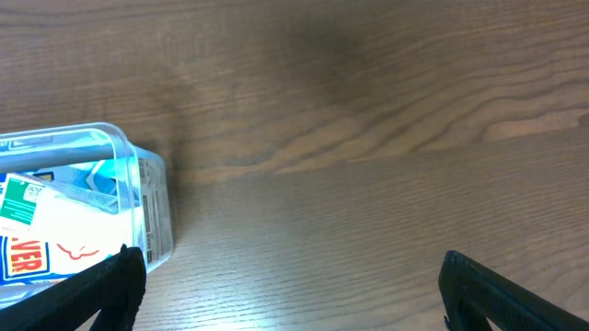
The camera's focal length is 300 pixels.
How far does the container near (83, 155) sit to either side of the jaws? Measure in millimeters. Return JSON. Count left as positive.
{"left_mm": 194}

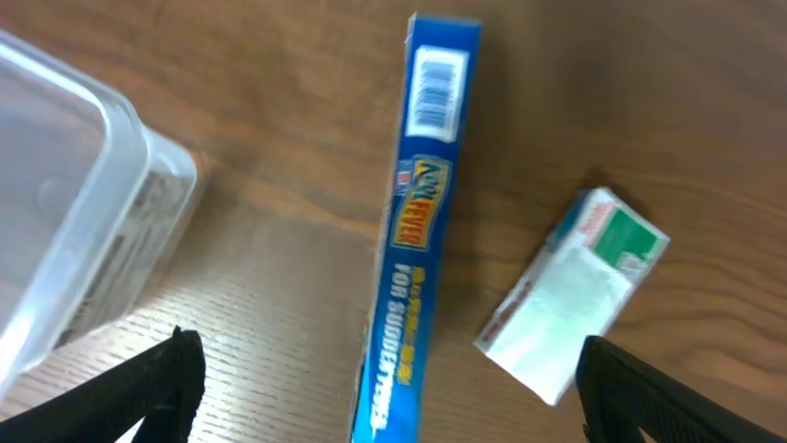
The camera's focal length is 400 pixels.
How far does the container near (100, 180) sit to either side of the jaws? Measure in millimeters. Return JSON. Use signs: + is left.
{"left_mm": 106}

